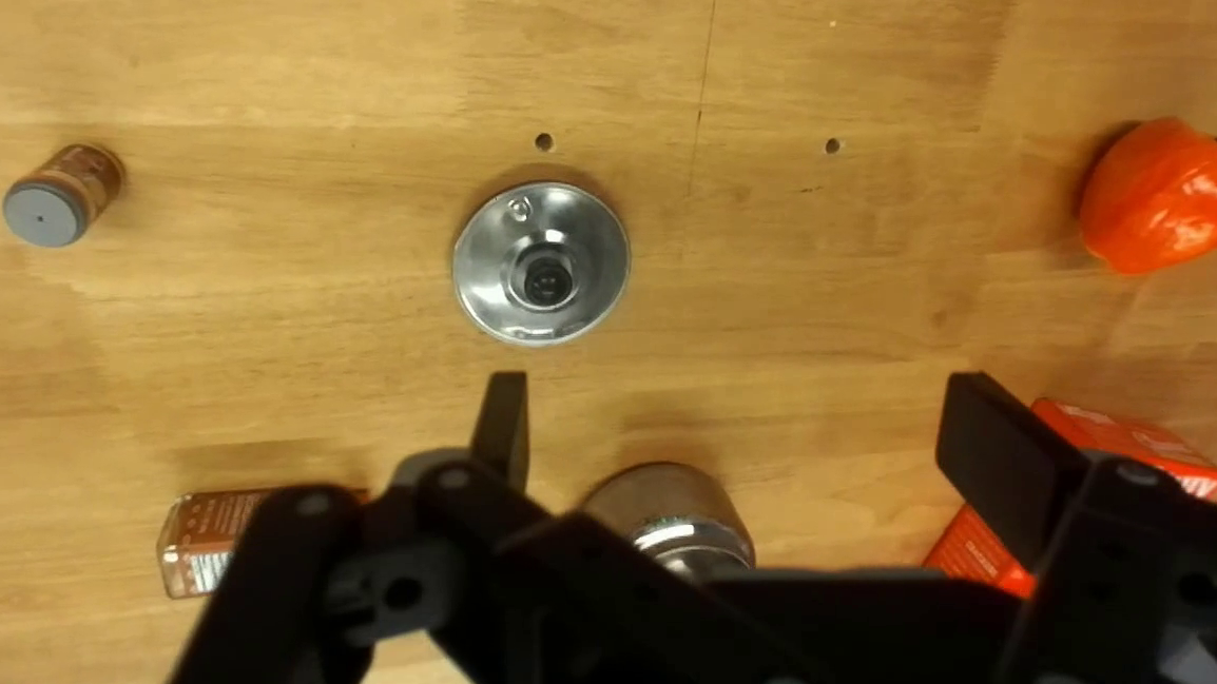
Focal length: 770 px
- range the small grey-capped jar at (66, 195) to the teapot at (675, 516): 34.1 cm
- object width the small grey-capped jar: 3.0 cm
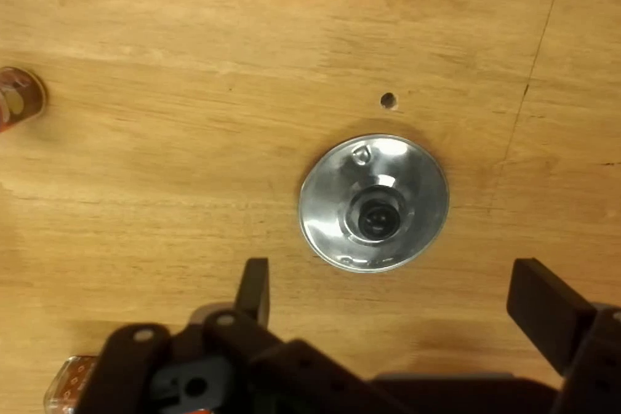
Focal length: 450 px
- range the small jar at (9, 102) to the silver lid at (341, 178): 17.4 cm
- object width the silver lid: 9.4 cm
